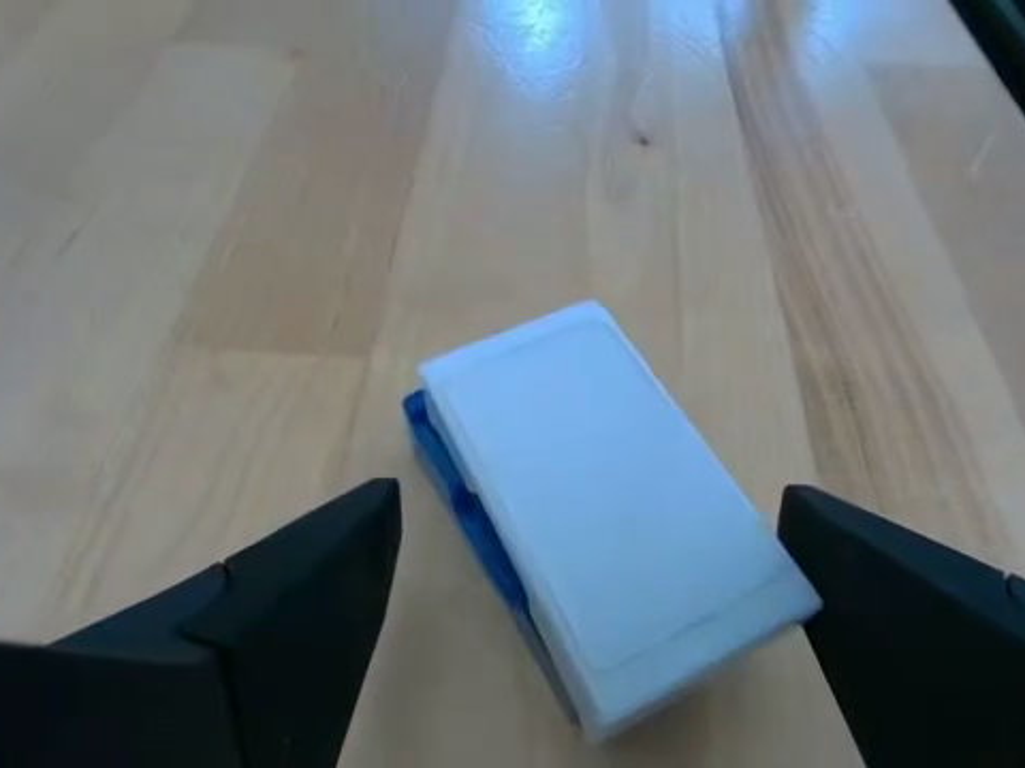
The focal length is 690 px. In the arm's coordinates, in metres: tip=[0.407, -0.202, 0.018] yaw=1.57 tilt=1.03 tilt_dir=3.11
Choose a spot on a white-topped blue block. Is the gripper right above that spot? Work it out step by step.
White-topped blue block: at (603, 502)
Spot straight below the gripper: (587, 511)
Gap right in the picture ~ 0.001 m
Gap up in the picture ~ -0.004 m
Picture right, in the arm's axes = (cos(yaw), sin(yaw)) = (cos(1.57), sin(1.57)) = (0.001, 1.000)
Picture up, in the arm's axes = (-sin(yaw), cos(yaw)) = (-1.000, 0.001)
Move = gap right * picture right + gap up * picture up = 0.001 * (0.001, 1.000) + (-0.004) * (-1.000, 0.001) = (0.004, 0.001) m
Target = tip + move = (0.407, -0.202) + (0.004, 0.001) = (0.411, -0.201) m
Length of the move = sqrt(0.004**2 + 0.001**2) = 0.004 m
Lined up (within 0.02 m)? 0.004 < 0.02, so yes
